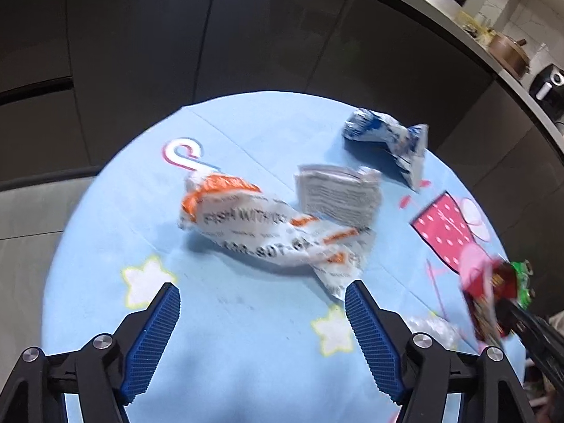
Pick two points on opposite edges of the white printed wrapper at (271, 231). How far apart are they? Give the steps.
Actual size ≈ 4.5 cm
Endpoints: (260, 259), (284, 201)
Size in the image = √((284 − 260)² + (259 − 201)²) = 63 px
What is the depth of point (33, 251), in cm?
62.4
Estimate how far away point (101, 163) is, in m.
0.78
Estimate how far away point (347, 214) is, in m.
0.20
